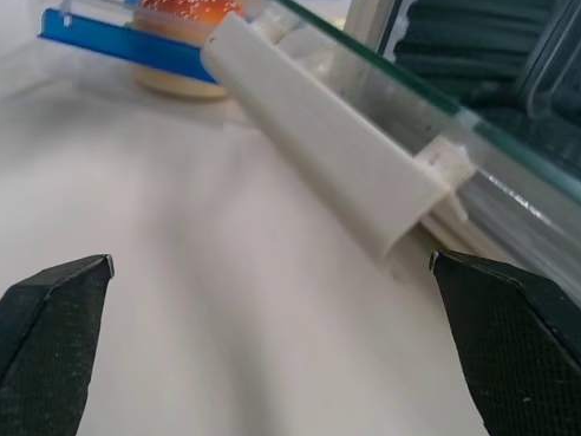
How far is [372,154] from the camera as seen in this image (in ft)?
0.432

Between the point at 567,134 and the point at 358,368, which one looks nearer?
the point at 358,368

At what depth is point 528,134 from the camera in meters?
0.389

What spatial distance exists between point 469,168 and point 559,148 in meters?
0.291

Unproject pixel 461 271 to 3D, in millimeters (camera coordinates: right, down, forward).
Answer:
(33, 10, 93)

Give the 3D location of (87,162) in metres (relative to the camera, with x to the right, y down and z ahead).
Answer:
(-0.122, -0.034, 0.274)

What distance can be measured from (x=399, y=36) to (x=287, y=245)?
16.2 centimetres

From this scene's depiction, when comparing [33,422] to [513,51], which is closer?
[33,422]

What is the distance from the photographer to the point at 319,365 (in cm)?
18.9

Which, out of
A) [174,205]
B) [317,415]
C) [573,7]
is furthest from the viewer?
[573,7]

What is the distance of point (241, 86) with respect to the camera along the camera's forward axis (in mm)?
169

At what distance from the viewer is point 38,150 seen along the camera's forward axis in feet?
0.889

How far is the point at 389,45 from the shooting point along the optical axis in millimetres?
311

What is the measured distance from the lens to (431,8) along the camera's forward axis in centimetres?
31.3

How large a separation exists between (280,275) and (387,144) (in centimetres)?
11.4

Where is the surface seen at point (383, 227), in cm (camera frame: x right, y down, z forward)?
(2.4, 0.3, 12.6)

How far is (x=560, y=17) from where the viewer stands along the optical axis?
0.370 meters

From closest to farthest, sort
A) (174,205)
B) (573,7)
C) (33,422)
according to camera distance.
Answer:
(33,422) → (174,205) → (573,7)

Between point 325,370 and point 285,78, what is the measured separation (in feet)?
0.370

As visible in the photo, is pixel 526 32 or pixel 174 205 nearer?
pixel 174 205

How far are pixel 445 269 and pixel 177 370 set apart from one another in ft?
0.384

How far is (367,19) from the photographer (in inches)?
11.81
